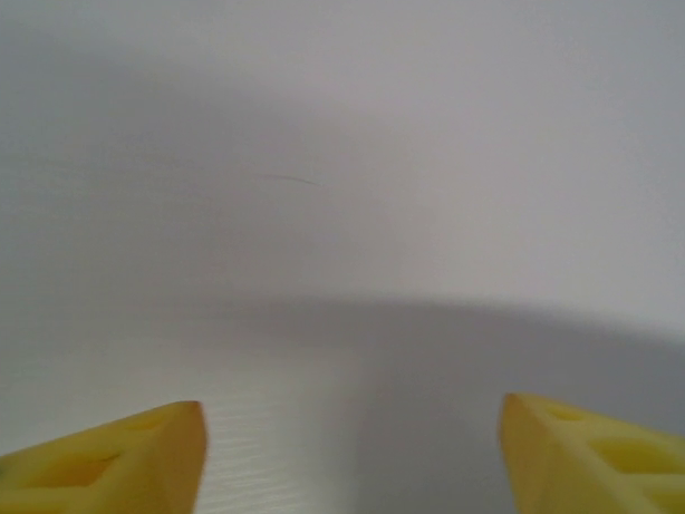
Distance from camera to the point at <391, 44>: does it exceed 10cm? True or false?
true
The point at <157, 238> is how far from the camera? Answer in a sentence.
Measured from the camera, the point at <157, 238> is 13.5cm away.
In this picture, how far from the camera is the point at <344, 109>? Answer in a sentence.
In camera coordinates, the point at <344, 109> has a depth of 17.3cm.
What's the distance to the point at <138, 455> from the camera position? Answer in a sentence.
The point at <138, 455> appears at a camera distance of 6.8cm.
